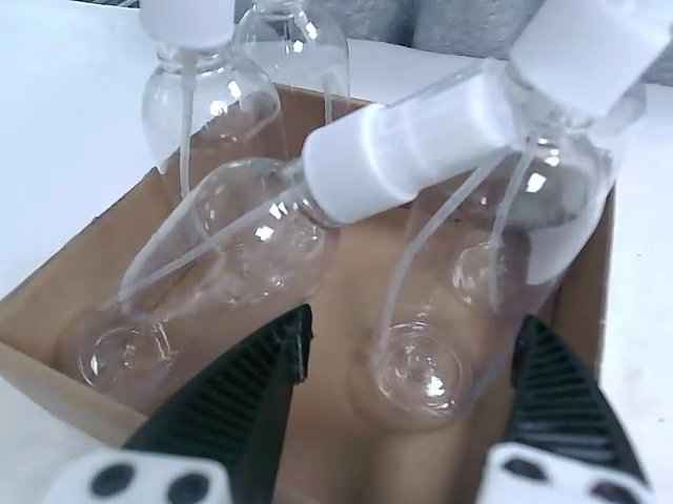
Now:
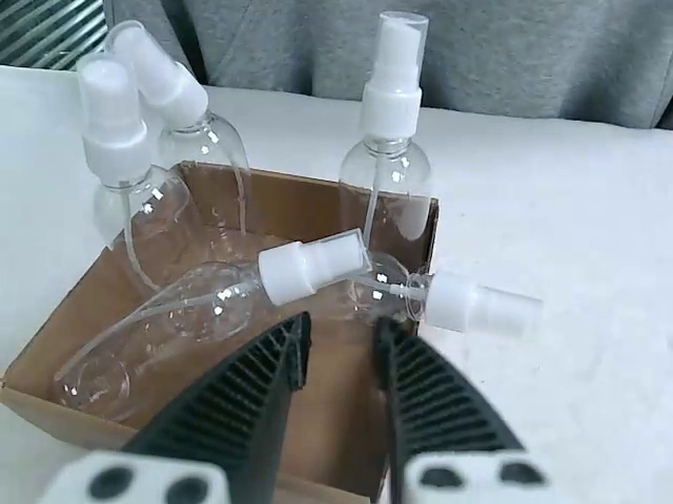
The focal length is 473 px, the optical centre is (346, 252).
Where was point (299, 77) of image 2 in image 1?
[398, 26]
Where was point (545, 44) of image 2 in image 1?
out of view
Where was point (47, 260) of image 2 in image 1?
[82, 191]
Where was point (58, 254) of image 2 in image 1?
[96, 185]
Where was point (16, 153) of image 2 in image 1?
[67, 72]
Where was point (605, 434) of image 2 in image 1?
out of view
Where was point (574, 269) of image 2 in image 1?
out of view
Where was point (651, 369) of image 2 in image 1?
out of view
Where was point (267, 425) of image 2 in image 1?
on the gripper
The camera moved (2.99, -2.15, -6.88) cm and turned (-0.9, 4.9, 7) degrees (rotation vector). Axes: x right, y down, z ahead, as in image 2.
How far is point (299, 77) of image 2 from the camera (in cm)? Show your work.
In image 1: (398, 26)
Lens distortion: small
Corrected for the turn = (398, 26) rotated by (0.9, -4.9, -7) degrees = (329, 15)
Disparity in y = 15 - 77 = -62 px
Pixels from centre = 15 - 252 = -237 px
Depth = (focal length · move down - pixels from centre · move ahead) / disparity = (473 · (-2.15) - (-237) · (-6.88)) / (-62) = (-1016.95 - 1630.56) / (-62) = -2647.51 / (-62) = 42.7 cm
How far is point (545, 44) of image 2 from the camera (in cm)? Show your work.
In image 1: out of view, so can't triangulate
Depth by eye ≈ 37.5 cm
